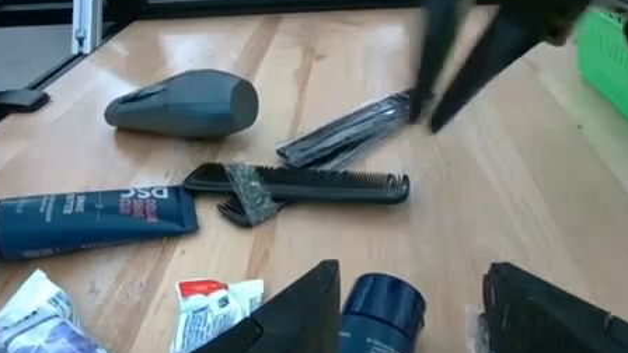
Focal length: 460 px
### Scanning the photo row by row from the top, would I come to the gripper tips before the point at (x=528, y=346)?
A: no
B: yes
B

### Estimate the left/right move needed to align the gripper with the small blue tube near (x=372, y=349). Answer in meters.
left by 0.009 meters

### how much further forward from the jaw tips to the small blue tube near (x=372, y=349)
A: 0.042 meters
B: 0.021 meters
B

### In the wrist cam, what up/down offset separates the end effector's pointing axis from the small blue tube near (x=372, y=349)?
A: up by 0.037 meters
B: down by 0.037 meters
B

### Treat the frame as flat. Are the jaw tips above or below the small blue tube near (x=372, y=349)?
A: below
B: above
B

